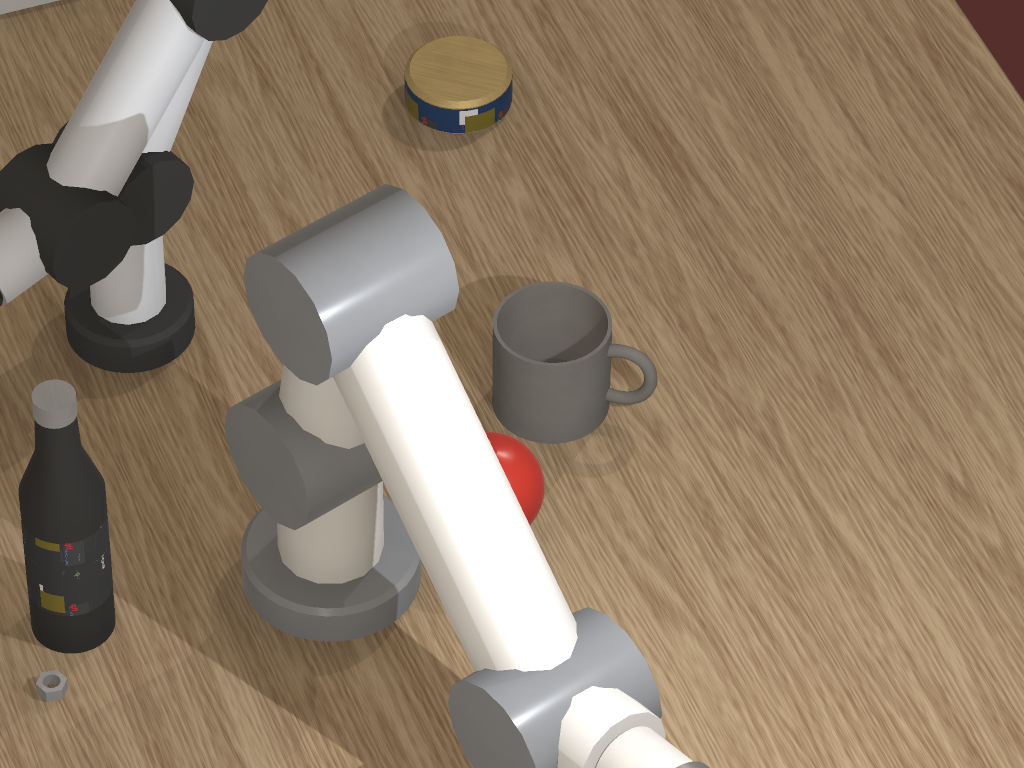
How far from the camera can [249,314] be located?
3.591 metres

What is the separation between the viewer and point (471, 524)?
3.140 m

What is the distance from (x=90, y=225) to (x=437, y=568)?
0.408m

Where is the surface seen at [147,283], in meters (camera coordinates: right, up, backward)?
(-0.270, 0.074, -3.510)

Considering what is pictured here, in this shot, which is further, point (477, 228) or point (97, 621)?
point (477, 228)

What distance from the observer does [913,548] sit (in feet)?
11.252

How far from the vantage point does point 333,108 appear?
375.2 cm

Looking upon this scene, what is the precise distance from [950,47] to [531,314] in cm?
49.7

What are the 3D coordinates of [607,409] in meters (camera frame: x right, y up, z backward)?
(0.071, -0.019, -3.517)

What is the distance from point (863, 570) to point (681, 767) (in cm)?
36.8

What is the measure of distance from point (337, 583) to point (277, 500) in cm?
10.0

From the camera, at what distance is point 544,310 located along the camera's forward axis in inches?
138.51

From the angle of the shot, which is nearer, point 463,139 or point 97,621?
point 97,621

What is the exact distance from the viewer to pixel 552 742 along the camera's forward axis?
3135 mm

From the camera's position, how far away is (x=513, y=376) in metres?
3.463

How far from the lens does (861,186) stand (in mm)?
3695
